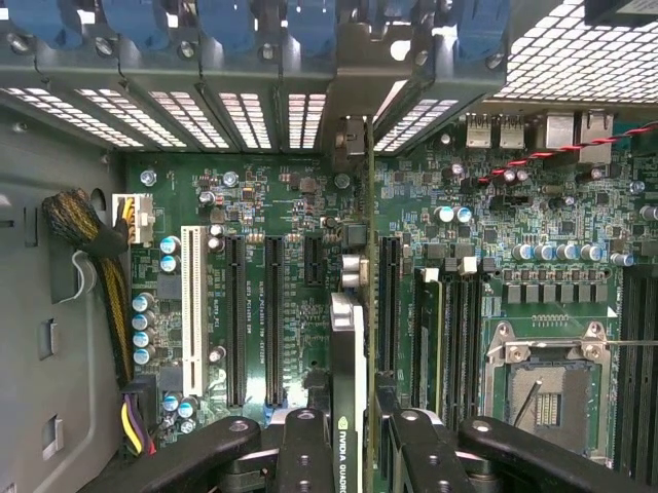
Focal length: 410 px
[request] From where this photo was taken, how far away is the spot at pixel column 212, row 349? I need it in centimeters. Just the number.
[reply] 21.7
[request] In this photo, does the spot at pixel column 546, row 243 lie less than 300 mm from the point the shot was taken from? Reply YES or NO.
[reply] YES.
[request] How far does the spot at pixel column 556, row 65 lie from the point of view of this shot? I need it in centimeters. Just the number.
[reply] 14.9
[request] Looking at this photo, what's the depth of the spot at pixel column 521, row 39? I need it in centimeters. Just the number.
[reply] 12.9
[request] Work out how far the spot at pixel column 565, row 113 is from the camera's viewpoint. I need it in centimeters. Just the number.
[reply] 19.7
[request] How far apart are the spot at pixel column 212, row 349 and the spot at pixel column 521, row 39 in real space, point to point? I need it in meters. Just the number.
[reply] 0.195
